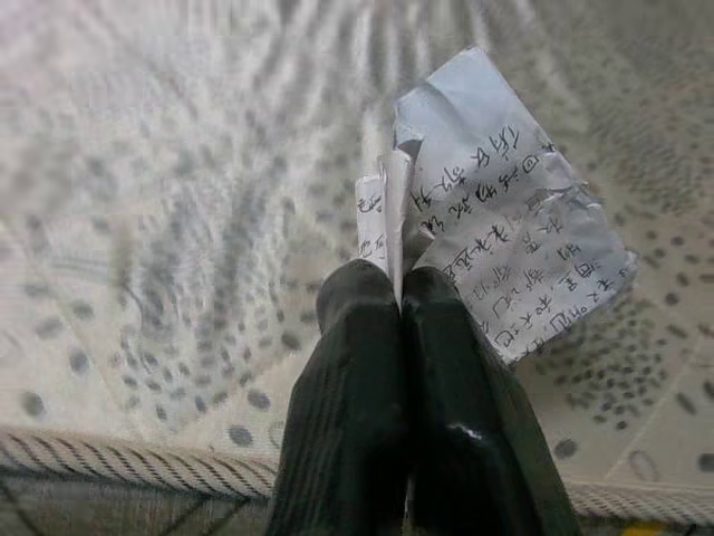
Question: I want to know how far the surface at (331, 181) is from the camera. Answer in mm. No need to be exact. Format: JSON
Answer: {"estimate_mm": 228}

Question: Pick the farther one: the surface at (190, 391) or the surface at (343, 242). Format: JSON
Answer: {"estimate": "surface at (343, 242)"}

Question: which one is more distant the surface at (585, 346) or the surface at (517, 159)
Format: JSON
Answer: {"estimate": "surface at (585, 346)"}

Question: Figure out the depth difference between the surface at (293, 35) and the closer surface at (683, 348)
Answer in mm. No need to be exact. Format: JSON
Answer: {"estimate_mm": 116}

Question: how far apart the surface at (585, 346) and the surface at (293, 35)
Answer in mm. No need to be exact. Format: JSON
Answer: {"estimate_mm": 268}

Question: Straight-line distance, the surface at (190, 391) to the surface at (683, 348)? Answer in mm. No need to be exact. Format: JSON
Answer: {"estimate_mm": 203}

